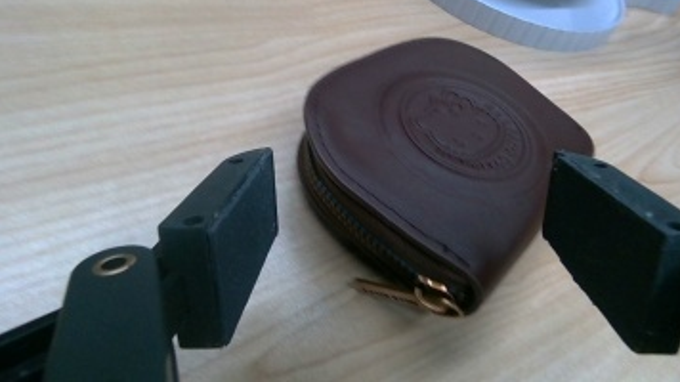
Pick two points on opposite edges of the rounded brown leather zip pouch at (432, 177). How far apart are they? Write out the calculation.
Actual size ≈ 8.1 cm
Opposite edges: (316, 86), (522, 247)
Apparent size = √((522 − 316)² + (247 − 86)²) = 261 px
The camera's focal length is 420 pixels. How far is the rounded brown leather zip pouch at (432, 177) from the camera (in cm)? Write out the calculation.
Distance = focal length × actual size / apparent size = 420 × 8.1 / 261 = 13.0 cm
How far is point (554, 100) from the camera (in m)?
0.221
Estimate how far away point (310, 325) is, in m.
0.121
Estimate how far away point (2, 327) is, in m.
0.101
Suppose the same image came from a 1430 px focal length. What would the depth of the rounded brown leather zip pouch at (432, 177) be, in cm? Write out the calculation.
Distance = focal length × actual size / apparent size = 1430 × 8.1 / 261 = 44.4 cm
